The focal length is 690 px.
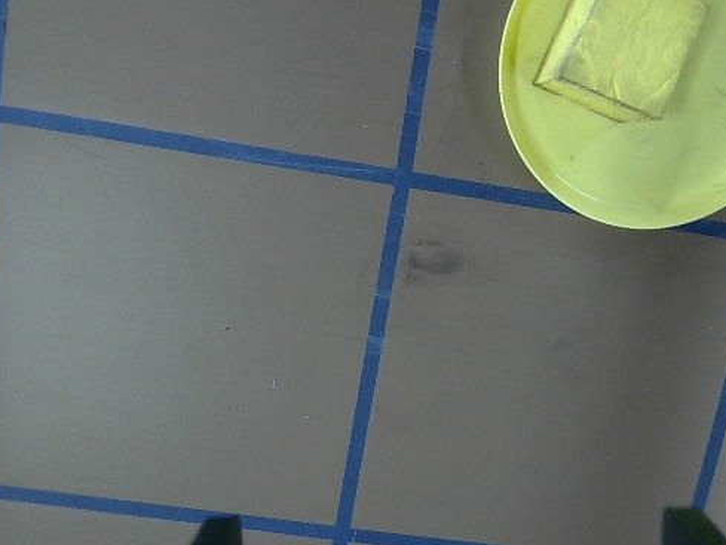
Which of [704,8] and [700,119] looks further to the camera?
[700,119]

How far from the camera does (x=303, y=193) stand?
1.371ft

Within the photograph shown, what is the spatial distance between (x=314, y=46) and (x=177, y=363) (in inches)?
8.29

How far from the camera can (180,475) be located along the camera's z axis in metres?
0.450

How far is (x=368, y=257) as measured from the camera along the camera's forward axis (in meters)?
0.425

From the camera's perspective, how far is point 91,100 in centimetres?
40.7

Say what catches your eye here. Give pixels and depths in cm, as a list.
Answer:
- yellow block (624, 40): 34.3 cm

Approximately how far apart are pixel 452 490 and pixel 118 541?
0.222 metres

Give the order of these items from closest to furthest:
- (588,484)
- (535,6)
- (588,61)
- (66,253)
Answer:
(588,61)
(535,6)
(66,253)
(588,484)

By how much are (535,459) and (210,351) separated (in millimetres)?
223

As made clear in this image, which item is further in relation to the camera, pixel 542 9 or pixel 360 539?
pixel 360 539

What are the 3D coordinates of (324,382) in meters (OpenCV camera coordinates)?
(-0.024, 0.070, 0.440)

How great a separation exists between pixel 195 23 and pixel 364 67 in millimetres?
100

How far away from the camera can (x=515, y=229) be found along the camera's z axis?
423 mm

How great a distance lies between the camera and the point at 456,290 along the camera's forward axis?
1.409 ft

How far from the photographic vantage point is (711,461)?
45.3 centimetres

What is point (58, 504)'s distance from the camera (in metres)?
0.453

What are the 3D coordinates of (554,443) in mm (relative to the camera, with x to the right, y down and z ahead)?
(127, 113, 449)
